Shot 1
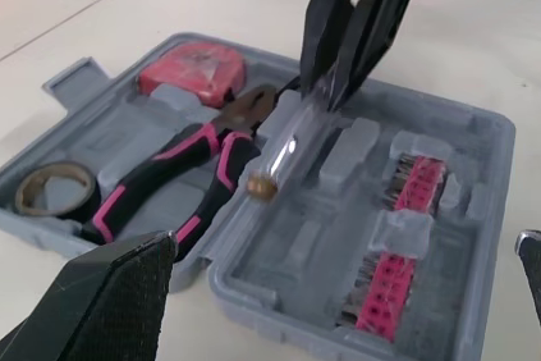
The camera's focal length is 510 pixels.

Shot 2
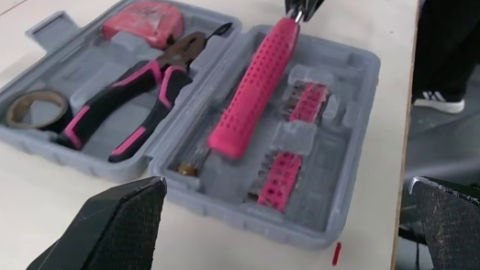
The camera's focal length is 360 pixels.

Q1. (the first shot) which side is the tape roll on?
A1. left

